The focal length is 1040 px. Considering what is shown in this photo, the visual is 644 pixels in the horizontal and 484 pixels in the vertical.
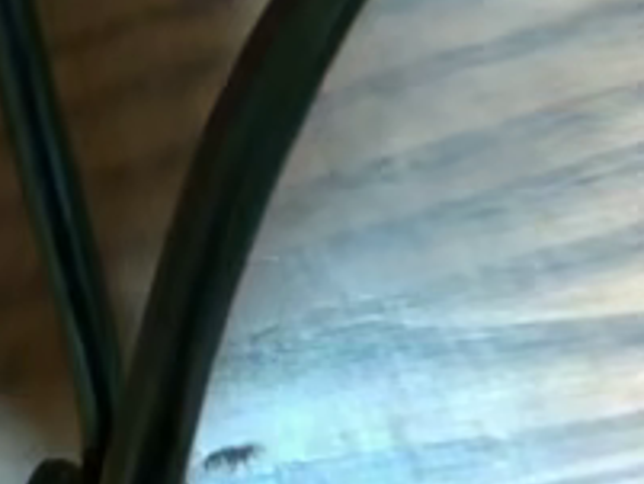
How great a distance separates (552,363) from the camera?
4.34 inches

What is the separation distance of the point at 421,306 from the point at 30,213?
39 millimetres

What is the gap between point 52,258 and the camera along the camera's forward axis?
3.76 inches

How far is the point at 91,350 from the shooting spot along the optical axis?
99 millimetres

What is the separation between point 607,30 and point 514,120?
0.037 ft

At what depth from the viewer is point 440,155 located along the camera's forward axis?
10.0cm

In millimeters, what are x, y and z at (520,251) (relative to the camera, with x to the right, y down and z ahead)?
(18, 1, 105)

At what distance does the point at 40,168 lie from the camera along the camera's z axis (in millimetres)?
92

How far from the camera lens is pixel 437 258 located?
104mm

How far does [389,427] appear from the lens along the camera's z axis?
110 millimetres

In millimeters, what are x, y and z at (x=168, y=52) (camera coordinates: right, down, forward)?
(-14, -17, 92)

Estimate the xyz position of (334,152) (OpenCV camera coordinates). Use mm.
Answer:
(1, -8, 98)

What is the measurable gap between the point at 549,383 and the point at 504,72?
0.107 feet

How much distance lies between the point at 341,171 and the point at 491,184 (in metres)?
0.014

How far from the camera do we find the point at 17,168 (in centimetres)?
9.3

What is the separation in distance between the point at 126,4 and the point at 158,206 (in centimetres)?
1.9

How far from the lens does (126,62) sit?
0.091m
